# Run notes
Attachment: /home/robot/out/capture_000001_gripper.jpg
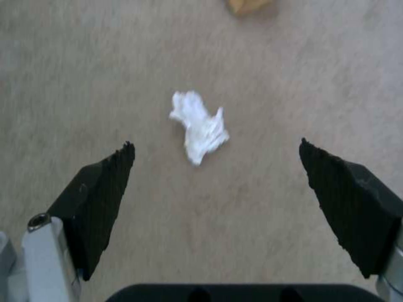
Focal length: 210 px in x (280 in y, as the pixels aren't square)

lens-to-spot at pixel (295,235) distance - 348 millimeters
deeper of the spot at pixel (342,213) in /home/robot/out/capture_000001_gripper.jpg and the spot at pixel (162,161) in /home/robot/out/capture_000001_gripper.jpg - the spot at pixel (162,161) in /home/robot/out/capture_000001_gripper.jpg
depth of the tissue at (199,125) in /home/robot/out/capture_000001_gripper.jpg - 357 millimeters
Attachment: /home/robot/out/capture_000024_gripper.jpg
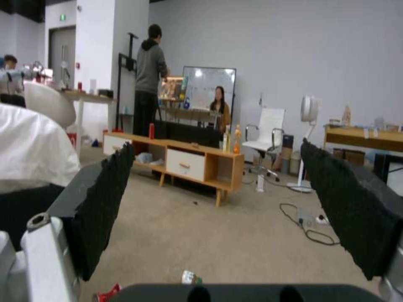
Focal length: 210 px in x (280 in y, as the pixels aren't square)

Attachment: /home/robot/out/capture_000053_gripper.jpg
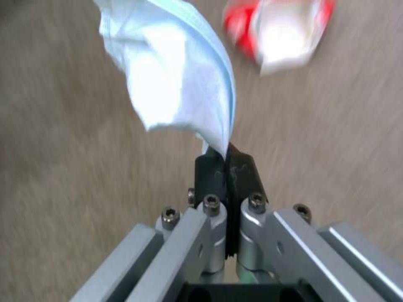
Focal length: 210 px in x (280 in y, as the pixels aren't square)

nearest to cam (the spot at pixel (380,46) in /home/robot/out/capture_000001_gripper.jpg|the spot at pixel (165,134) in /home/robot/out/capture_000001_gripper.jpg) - the spot at pixel (165,134) in /home/robot/out/capture_000001_gripper.jpg
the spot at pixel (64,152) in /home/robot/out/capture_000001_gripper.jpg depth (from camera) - 325 millimeters
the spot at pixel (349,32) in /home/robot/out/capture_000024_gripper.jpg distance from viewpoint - 3775 millimeters
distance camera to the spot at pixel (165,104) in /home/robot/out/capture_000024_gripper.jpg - 3625 millimeters
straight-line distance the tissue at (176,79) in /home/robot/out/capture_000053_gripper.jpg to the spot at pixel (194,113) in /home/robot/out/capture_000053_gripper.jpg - 17 millimeters
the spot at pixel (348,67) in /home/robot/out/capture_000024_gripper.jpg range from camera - 3800 millimeters
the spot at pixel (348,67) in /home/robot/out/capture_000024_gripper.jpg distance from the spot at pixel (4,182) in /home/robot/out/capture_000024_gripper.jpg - 4802 millimeters
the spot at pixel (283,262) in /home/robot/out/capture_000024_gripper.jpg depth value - 1299 millimeters
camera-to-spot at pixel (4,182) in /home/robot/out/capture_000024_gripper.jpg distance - 669 millimeters
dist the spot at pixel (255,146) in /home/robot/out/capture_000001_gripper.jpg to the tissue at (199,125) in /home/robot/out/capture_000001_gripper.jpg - 108 millimeters
